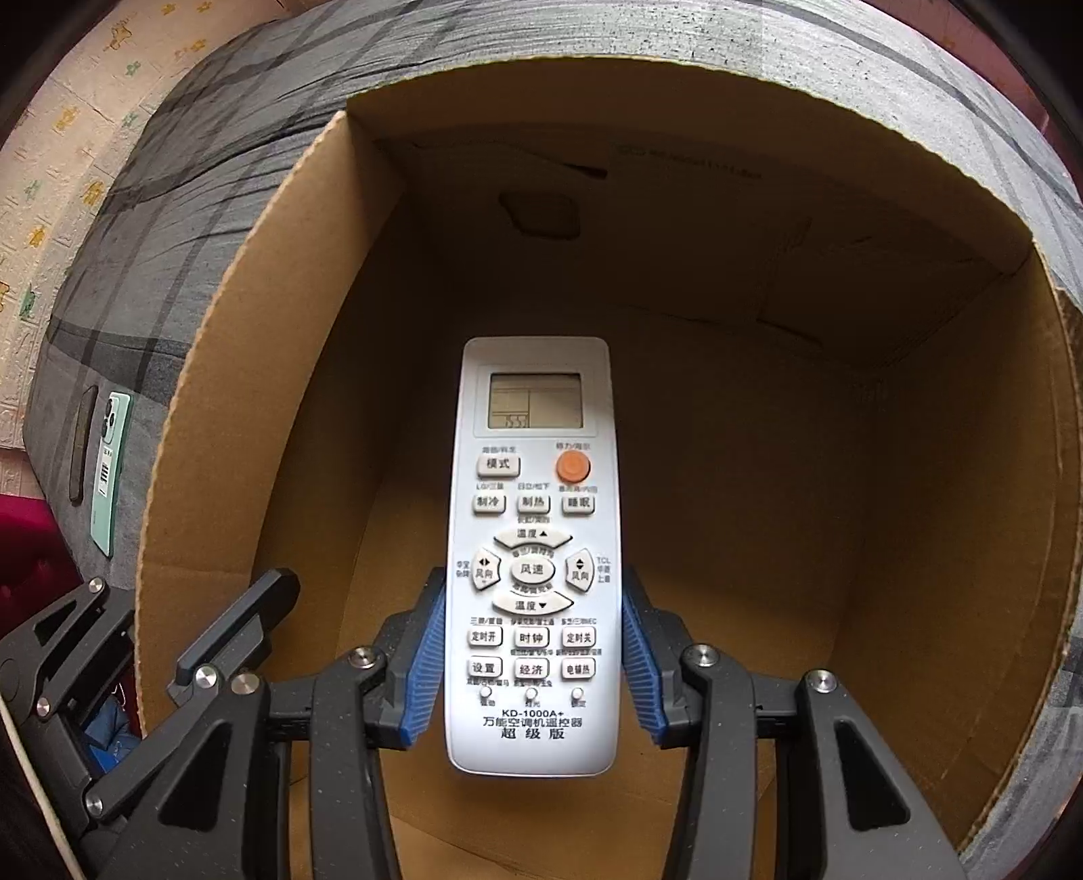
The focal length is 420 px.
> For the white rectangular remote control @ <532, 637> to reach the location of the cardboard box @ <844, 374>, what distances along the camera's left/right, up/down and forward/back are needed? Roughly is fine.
5 inches right, 3 inches up and 2 inches forward
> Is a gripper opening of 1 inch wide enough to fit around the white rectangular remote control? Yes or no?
no
